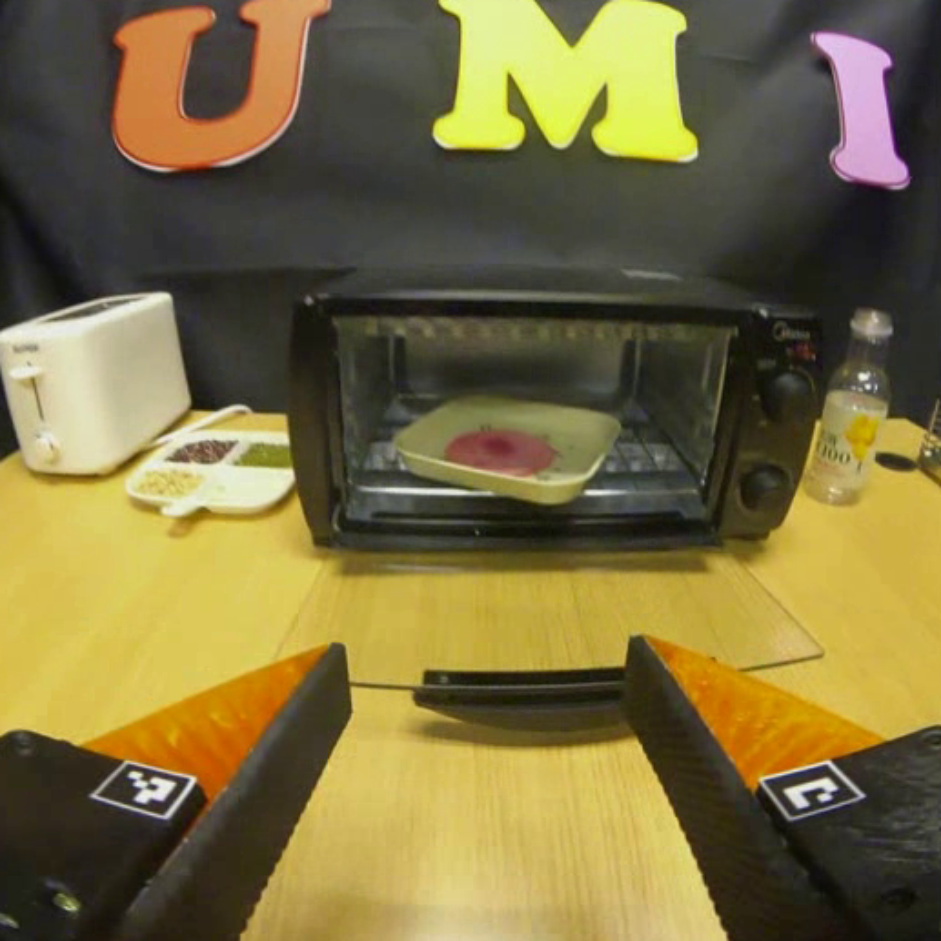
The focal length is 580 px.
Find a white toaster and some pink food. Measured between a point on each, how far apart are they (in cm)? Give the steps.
White toaster: at (93, 379), depth ≈ 42.4 cm
Pink food: at (506, 452), depth ≈ 40.1 cm
Offset in the image plane ≈ 36.7 cm
Depth offset = 42.4 - 40.1 = 2.3 cm
Distance = √(offset in the image plane² + depth offset²) = √(36.7² + 2.3²) = 36.8 cm
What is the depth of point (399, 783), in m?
0.20
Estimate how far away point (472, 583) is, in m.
0.35
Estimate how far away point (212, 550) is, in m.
0.37
